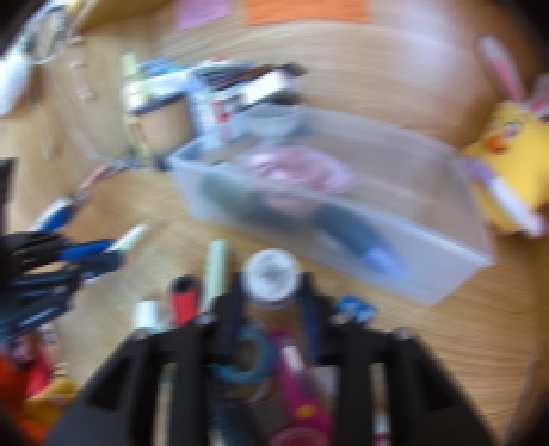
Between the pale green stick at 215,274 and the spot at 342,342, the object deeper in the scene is the pale green stick at 215,274.
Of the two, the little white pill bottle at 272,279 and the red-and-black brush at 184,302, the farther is the red-and-black brush.
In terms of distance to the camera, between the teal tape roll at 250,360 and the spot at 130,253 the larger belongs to the spot at 130,253.
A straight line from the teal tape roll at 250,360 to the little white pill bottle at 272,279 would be seven centimetres long.
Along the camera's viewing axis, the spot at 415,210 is twenty centimetres out.
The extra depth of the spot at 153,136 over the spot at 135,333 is twenty centimetres.
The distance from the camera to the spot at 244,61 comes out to twenty-nine centimetres.
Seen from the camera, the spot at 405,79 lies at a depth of twenty-one centimetres.
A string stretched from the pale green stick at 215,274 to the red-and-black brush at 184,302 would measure three centimetres.
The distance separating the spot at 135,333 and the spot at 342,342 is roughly eight centimetres.
